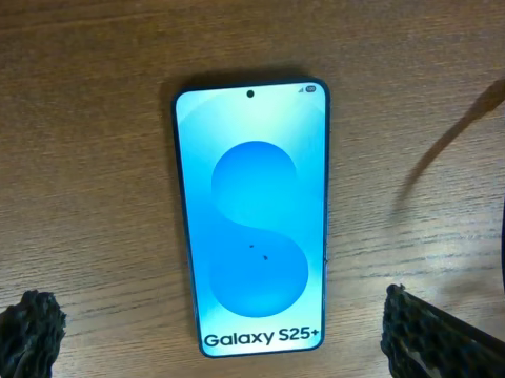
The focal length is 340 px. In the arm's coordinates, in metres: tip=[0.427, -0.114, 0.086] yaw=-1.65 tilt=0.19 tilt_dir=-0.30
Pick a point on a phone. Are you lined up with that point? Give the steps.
Phone: at (250, 127)
Spot straight below the gripper: (216, 211)
Error right in the image ≈ 0.017 m
Error up in the image ≈ 0.043 m
Image right, in the arm's axes = (cos(yaw), sin(yaw)) = (cos(-1.65), sin(-1.65)) = (-0.079, -0.997)
Image up, in the arm's axes = (-sin(yaw), cos(yaw)) = (0.997, -0.079)
Move = error right · image right + error up · image up = 0.017 · (-0.079, -0.997) + 0.043 · (0.997, -0.079) = (0.042, -0.020) m
Target = tip + move = (0.427, -0.114) + (0.042, -0.020) = (0.469, -0.134) m
Distance to move = √(0.042² + (-0.020)²) = 0.047 m
Lined up (within 0.02 m)? 0.047 ≥ 0.02, so no
